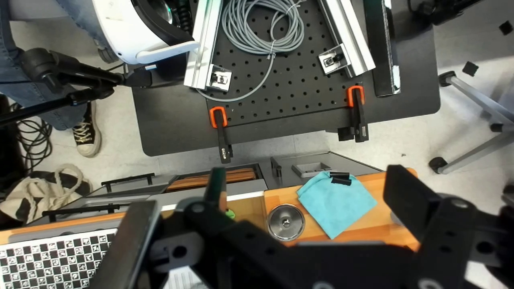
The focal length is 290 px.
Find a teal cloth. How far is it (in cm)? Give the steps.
Location: (336, 203)
Endpoints: (316, 175), (354, 222)
Apparent size = sqrt((354 - 316)^2 + (222 - 175)^2) = 60 px
Actual size: about 15.2 cm
Depth = focal length * actual size / apparent size = 290 * 15.2 / 60 = 73.5 cm
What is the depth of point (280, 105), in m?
0.585
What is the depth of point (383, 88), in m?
0.606
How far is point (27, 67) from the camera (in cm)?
33.9
